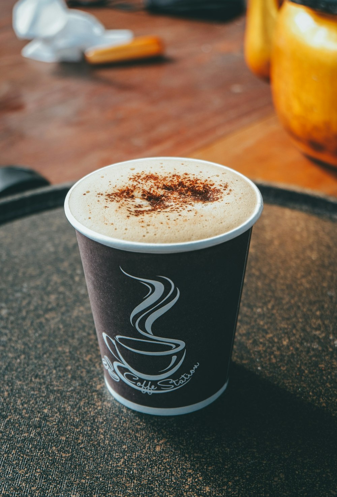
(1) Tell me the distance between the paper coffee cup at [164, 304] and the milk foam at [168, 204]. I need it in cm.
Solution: 4.3 centimetres
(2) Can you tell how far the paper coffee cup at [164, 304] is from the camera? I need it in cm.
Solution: 27.5 centimetres
